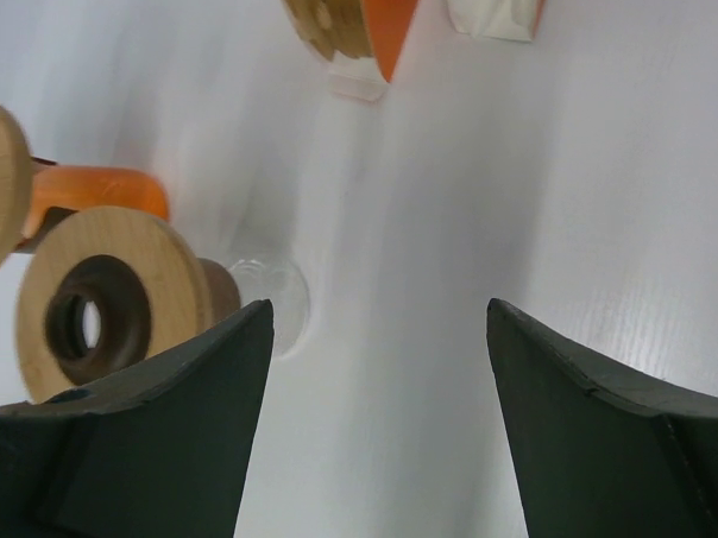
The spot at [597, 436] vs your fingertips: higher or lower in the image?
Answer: Lower.
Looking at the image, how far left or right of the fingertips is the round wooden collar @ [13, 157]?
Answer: 212 mm to the left.
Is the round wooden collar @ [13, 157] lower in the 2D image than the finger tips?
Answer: No.
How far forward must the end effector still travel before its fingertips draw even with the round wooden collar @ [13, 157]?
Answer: 131 mm.
